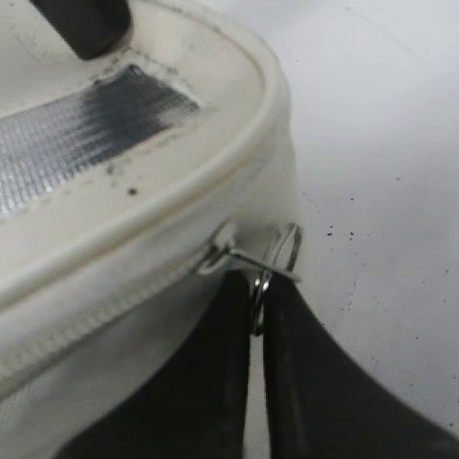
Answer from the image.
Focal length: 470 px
(1) What's the left-right separation from the fingertips to the bag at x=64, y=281, in millimetres? Return JSON. Use signs: + is right.
Solution: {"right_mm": -30}
(2) How much do I need to move up or down, in my own frame, to center the gripper on the bag, in millimetres? Return JSON. Count up as positive.
Solution: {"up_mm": 34}
(3) Estimate the distance from the camera to the bag. In millimetres, please. Return JSON.
Solution: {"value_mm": 71}
